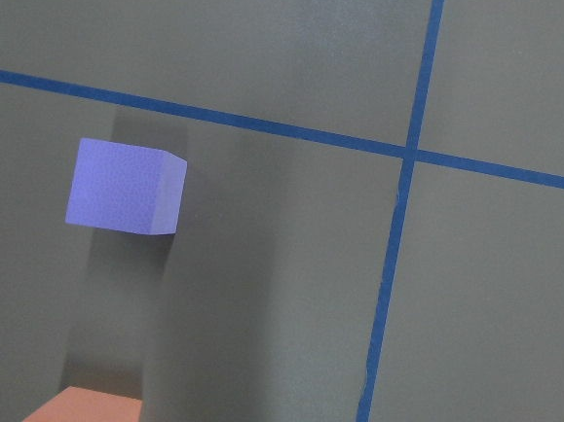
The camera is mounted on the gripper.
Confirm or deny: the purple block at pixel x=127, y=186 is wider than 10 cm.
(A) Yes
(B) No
(B)
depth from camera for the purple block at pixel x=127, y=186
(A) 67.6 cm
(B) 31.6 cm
(B)
